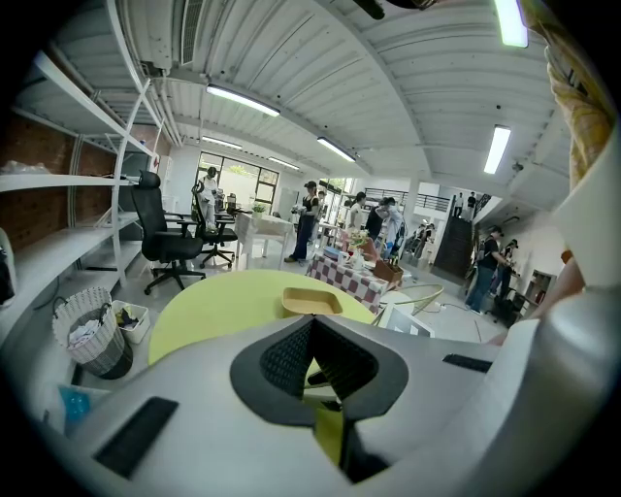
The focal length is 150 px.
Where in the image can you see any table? (214, 306)
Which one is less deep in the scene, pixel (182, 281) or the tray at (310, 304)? The tray at (310, 304)
